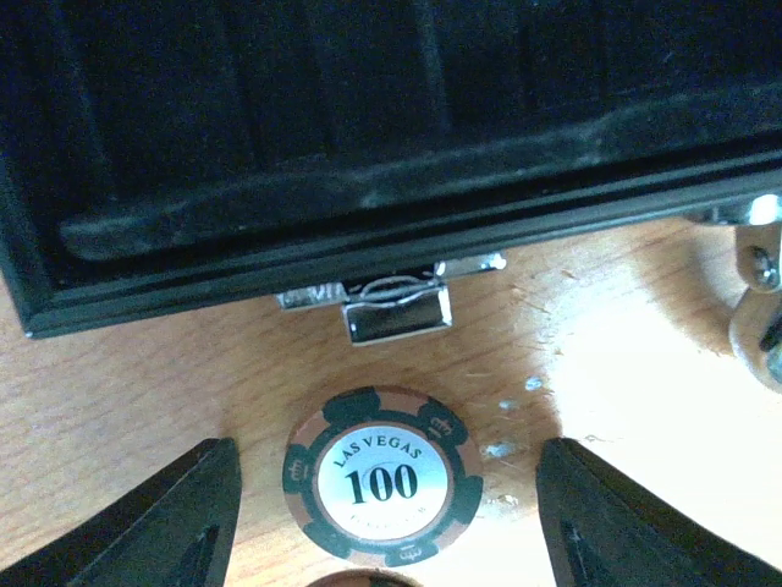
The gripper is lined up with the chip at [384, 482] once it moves 1 millimeter to the left and 3 millimeters down.
